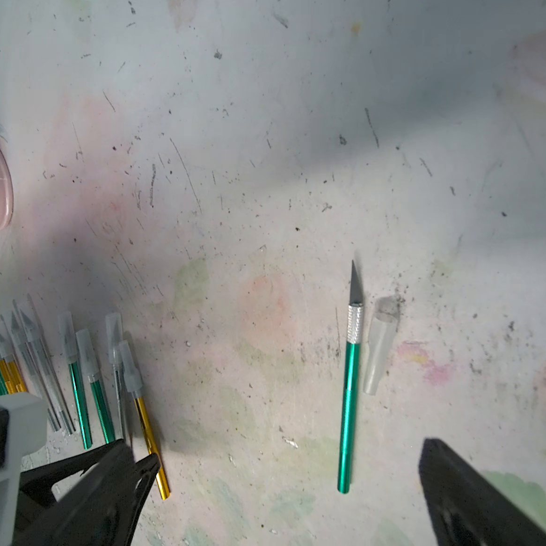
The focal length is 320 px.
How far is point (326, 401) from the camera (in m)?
0.197
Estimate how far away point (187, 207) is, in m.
0.221
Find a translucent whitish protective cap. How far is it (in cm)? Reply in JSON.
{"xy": [383, 326], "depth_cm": 16.9}
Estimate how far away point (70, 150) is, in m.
0.267
